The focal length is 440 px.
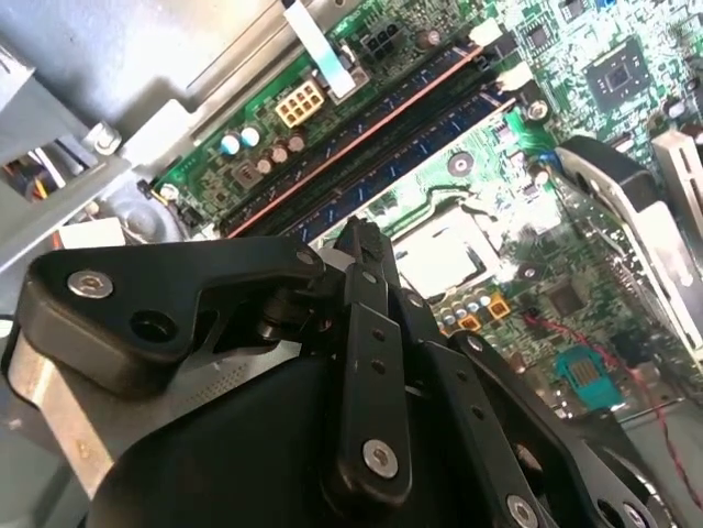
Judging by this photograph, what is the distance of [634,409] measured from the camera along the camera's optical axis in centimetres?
23.6

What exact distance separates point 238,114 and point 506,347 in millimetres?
198

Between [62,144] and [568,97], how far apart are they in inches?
9.00

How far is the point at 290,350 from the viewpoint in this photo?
0.108 m

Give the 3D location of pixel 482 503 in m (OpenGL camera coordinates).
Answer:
(0.019, -0.035, -0.063)

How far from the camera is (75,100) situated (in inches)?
7.97

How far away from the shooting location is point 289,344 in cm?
11.0

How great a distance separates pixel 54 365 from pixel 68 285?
0.48 inches

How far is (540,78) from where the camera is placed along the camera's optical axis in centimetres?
18.1

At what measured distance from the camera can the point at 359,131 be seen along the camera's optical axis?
0.554 ft

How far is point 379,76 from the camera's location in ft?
0.589

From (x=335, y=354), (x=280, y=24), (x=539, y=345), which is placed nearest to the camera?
(x=335, y=354)

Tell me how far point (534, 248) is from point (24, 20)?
25.8 cm

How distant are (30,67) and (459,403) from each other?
0.167m

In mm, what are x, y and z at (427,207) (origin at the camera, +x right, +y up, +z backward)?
(38, 27, -213)

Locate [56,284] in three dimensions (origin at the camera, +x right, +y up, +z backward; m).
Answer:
(-0.045, -0.003, -0.066)

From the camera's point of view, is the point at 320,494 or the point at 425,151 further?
the point at 425,151

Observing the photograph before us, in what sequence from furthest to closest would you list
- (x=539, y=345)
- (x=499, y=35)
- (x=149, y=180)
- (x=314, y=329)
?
(x=539, y=345) > (x=149, y=180) > (x=499, y=35) > (x=314, y=329)

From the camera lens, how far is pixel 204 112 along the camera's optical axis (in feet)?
0.655

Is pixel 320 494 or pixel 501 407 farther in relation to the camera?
pixel 501 407

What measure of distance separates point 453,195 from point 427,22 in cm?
7.5

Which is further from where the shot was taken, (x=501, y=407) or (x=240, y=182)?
(x=240, y=182)

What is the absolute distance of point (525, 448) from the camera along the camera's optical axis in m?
0.095
